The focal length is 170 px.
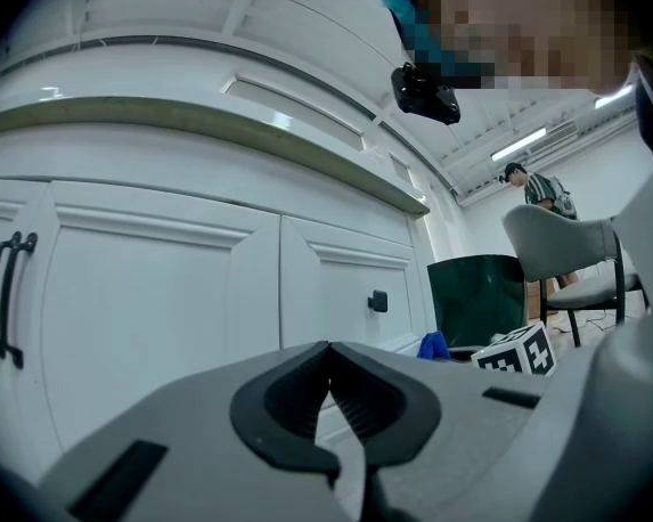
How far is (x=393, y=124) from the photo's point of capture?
2008 mm

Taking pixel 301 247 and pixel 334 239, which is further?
pixel 334 239

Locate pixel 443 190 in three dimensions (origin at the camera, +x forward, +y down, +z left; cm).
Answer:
(305.6, -148.7, -246.9)

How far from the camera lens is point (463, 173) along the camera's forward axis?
2832 millimetres

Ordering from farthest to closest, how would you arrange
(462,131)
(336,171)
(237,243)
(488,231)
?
1. (488,231)
2. (462,131)
3. (336,171)
4. (237,243)

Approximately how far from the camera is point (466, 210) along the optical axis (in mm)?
3275

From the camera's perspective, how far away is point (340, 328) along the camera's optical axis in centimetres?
20.4

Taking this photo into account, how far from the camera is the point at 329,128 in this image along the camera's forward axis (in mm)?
1590

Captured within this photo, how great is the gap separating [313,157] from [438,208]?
339.0cm

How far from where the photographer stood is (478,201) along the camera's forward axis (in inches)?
120.62

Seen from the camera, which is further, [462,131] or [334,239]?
[462,131]

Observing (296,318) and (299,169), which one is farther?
(299,169)

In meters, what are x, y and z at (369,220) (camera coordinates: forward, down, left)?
(0.295, -0.072, -0.077)

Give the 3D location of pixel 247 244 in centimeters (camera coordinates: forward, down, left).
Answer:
(16.7, -1.7, 8.0)

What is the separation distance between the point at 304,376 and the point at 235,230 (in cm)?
14.8

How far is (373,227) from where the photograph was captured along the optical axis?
0.294m

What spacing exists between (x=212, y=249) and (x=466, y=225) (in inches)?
183.94

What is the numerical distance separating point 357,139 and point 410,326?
2277mm

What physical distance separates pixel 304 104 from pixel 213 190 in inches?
81.83

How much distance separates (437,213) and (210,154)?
10.884ft

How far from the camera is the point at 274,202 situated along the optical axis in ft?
0.651

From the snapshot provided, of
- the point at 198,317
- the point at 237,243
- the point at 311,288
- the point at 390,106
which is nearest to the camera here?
the point at 198,317

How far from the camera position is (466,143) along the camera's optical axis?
2.228 m
